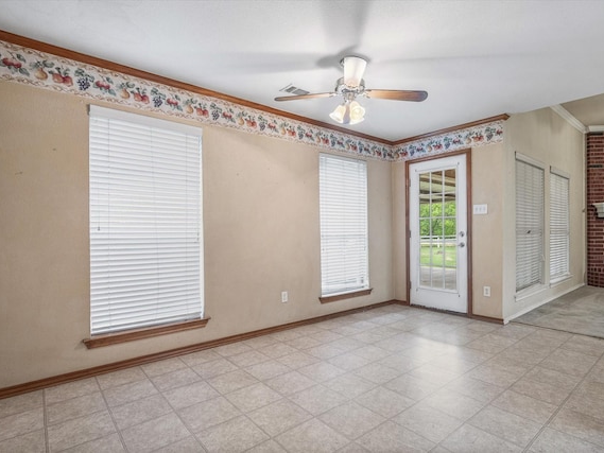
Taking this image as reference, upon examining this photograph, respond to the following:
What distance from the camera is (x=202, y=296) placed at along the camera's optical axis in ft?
10.5

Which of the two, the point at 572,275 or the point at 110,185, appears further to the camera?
the point at 572,275

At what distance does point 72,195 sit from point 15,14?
1.16 meters

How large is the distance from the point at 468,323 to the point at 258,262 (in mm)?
2552

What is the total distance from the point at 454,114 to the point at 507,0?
6.49 feet

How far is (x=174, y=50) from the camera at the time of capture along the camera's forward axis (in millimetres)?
2530

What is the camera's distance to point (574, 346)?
310 cm

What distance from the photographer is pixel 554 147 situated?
195 inches

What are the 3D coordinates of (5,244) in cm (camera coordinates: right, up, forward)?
(-198, -12, 234)

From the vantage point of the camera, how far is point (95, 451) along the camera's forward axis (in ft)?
5.82

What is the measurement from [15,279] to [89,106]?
1.35 m

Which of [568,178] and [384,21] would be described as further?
[568,178]

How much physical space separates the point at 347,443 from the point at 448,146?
381 cm

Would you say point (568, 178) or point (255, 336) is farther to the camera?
point (568, 178)

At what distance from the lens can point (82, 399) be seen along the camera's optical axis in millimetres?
2299

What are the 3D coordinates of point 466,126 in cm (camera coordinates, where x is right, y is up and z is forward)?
(204, 124, 417)

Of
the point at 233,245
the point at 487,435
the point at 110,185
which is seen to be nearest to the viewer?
the point at 487,435

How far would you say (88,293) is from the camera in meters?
2.63

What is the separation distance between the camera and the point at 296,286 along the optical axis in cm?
391

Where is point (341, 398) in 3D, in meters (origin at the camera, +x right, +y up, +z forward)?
(0.26, -1.15, 2.26)

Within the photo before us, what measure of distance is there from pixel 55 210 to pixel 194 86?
1.56 metres

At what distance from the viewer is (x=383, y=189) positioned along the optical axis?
196 inches

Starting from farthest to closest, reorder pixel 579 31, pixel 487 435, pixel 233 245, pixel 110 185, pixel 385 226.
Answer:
pixel 385 226 → pixel 233 245 → pixel 110 185 → pixel 579 31 → pixel 487 435
